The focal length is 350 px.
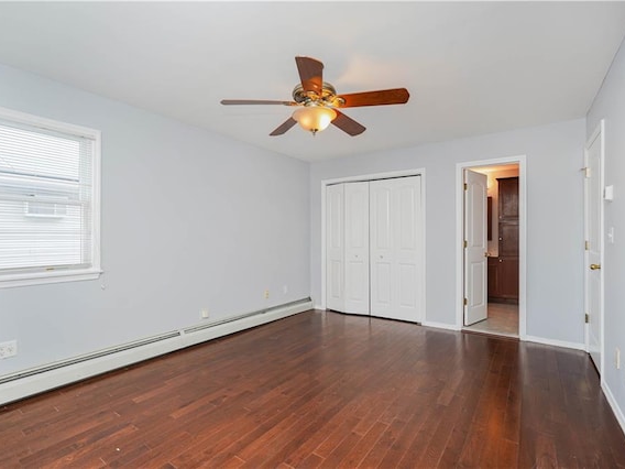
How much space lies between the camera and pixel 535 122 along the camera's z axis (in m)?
3.93

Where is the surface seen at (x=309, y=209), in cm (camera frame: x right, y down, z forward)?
(-5, -42, 589)

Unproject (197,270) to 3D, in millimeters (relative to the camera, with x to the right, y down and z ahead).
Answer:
(-1349, 418, 4009)

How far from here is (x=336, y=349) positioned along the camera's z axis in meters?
3.78

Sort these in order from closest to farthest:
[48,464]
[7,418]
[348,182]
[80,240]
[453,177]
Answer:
[48,464], [7,418], [80,240], [453,177], [348,182]

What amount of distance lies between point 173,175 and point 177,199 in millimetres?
266

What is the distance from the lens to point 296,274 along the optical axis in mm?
5589

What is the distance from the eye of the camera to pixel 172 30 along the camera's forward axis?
2155mm

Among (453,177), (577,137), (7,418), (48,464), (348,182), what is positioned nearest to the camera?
(48,464)

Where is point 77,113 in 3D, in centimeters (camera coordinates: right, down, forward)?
(-205, -105, 295)

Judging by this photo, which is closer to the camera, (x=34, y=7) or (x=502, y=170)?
(x=34, y=7)

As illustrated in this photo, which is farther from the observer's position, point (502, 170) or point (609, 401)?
point (502, 170)

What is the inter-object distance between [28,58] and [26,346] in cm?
216

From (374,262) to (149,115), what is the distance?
3599 millimetres

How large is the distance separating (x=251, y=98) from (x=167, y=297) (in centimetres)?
223

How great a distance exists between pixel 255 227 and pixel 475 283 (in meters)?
3.15

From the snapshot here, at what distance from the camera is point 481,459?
1.94 meters

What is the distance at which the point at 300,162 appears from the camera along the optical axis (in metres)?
5.70

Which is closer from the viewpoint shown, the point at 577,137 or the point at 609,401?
the point at 609,401

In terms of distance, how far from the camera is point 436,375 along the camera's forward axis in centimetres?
308

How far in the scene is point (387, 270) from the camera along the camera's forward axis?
5200mm

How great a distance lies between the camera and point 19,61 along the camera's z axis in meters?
2.50

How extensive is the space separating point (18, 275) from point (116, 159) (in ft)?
4.19
